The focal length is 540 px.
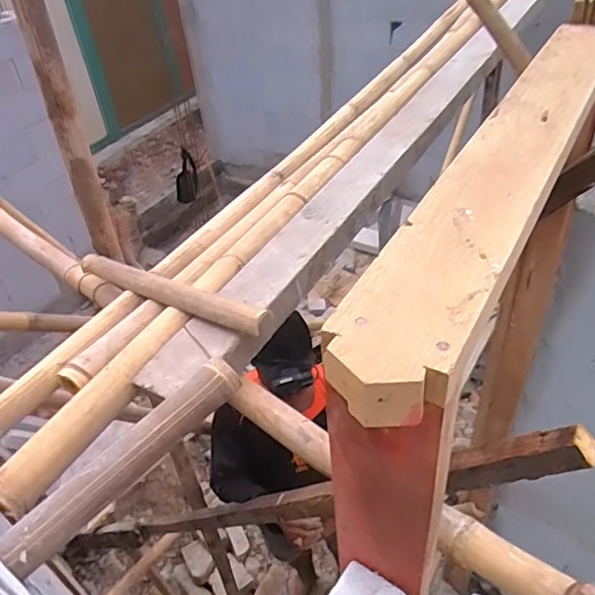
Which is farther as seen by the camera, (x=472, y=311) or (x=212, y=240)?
(x=212, y=240)

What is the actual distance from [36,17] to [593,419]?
4.951ft

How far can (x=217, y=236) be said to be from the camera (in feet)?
3.796

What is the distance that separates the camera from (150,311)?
969 mm

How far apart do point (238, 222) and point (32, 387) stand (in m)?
0.532

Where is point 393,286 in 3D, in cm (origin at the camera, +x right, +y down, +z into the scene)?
(7.9, -0.9, 44.6)

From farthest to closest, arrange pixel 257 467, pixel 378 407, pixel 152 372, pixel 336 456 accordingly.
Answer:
1. pixel 257 467
2. pixel 152 372
3. pixel 336 456
4. pixel 378 407

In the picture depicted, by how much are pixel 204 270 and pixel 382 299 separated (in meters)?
0.674

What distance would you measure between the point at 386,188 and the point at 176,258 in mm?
486

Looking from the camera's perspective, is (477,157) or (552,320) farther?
(552,320)

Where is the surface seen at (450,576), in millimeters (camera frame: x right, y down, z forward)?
(627, 1145, 2181)

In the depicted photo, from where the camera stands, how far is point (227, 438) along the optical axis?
5.176 ft

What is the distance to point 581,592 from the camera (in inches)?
22.50

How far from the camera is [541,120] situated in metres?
0.659

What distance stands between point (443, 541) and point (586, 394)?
0.908m

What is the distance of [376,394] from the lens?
37.8cm

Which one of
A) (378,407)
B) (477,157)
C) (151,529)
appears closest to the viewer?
(378,407)

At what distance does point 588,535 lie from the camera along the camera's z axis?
1.639 m

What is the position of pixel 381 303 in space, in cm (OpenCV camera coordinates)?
(6.7, 0.5, 43.2)

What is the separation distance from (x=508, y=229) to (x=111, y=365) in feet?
2.113

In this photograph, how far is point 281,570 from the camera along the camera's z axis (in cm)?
235.9

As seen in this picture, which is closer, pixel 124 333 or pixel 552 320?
pixel 124 333

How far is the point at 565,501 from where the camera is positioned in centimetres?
163.5
